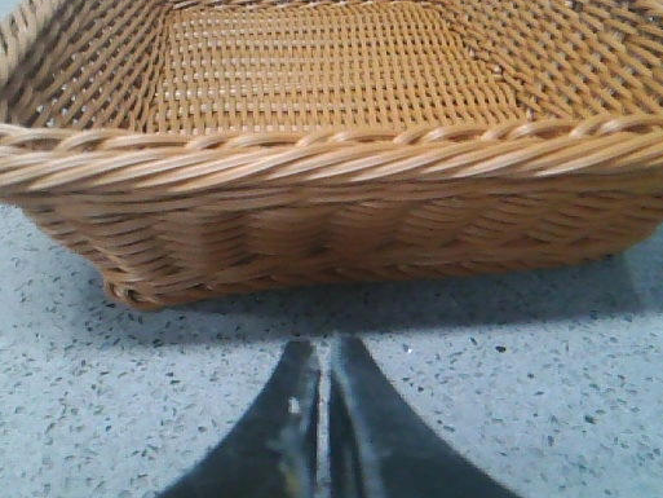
**Given point (561, 159) and point (661, 280), return the one farther from the camera.**
Point (661, 280).

**What's the 3D distance point (661, 280) to the brown wicker basket located at (335, 171)?**
~5.1 in.

**How far is the brown wicker basket located at (335, 171) from where the picture was taken?**
~5.8 in.

**Which is the more faraway one, point (500, 371) or point (291, 158)?**
Point (500, 371).

**Point (277, 163) is how far from the camera?**
~5.7 in.

**Looking at this photo, what's the depth of point (604, 302)?**
~8.1 in.

